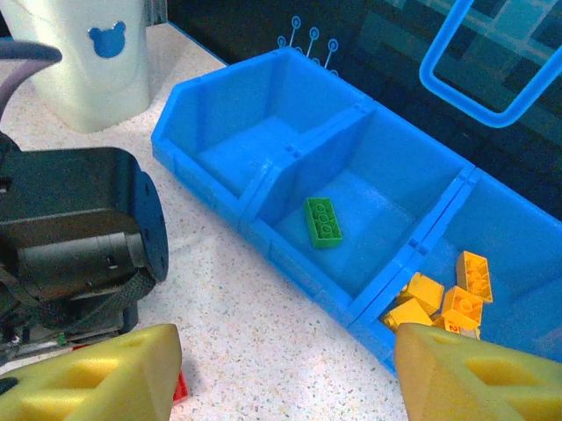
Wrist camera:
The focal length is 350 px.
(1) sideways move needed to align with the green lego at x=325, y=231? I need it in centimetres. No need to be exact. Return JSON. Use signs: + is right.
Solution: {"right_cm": 5}
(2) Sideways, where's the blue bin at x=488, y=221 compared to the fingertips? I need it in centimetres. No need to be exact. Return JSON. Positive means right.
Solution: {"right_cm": 25}
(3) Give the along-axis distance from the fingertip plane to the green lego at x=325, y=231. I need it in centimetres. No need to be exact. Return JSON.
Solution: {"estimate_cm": 30}
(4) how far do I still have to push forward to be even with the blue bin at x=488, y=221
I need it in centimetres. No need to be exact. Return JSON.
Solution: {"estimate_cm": 31}
